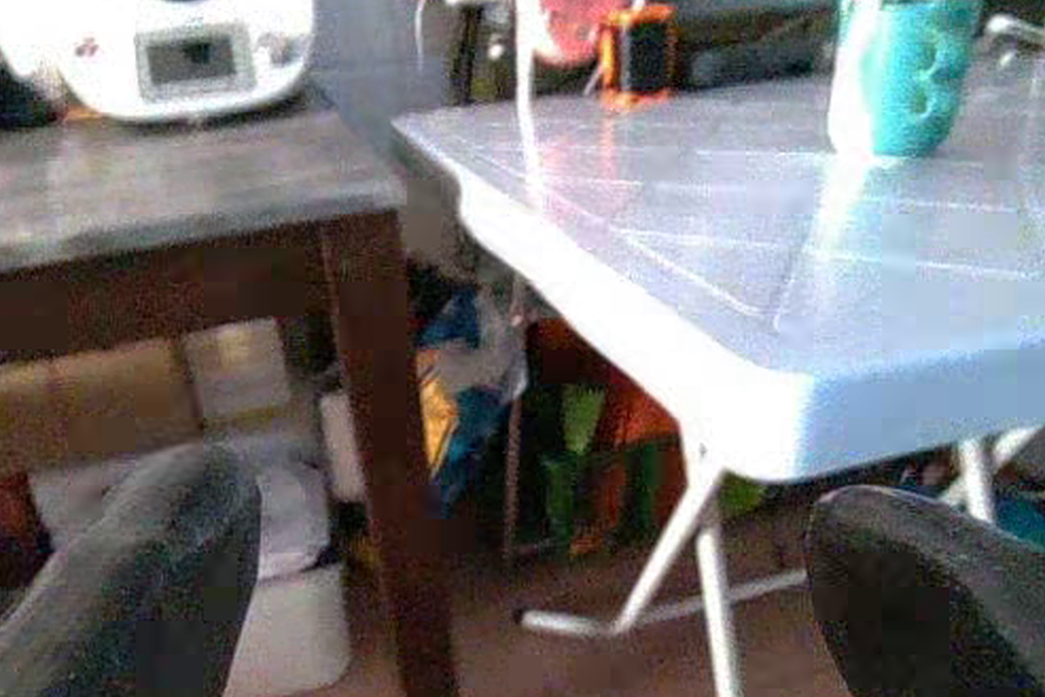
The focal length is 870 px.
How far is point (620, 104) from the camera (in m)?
0.866
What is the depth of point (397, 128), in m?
0.859
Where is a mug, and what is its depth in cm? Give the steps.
Location: (906, 49)
Opposite edges: (836, 66), (962, 80)
Size in pixels = √((962 - 836)² + (80 - 66)²) = 127 px
True size ≈ 7.6 cm
Distance from the camera = focal length × true size / size in pixels = 870 × 7.6 / 127 = 52.1 cm
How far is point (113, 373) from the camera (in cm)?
109.0
